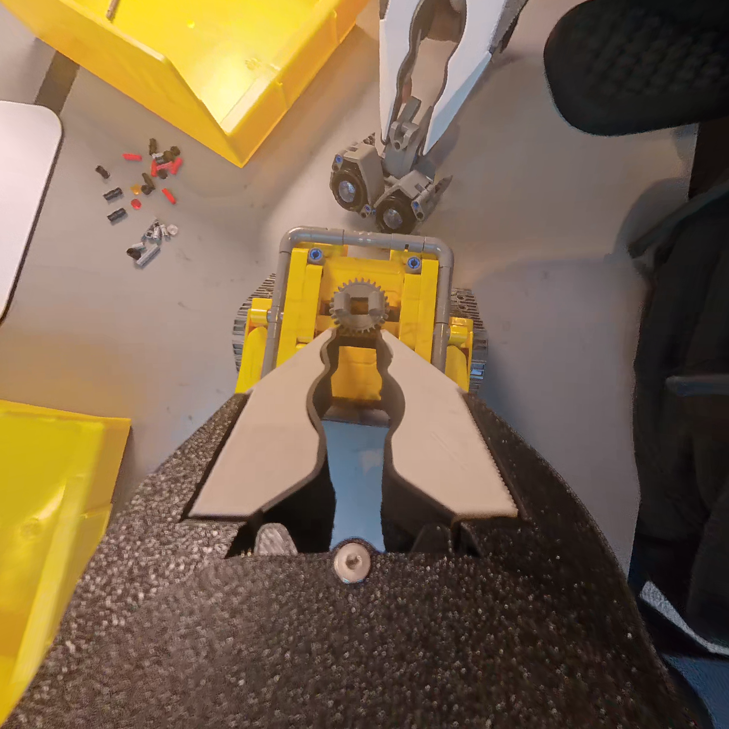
point <261, 183> depth (centimeters): 28.6
point <537, 314> depth (from camera) (centimeters): 26.5
camera range to point <598, 47> (centimeters): 27.1
point <440, 308> → point <634, 593> length (centimeters): 28.2
point <142, 196> ↔ point <261, 183> distance (centimeters): 11.1
point <634, 593> observed depth (centimeters): 24.3
camera depth of point <142, 196> (centimeters): 28.7
depth to point <360, 139> (centimeters): 29.0
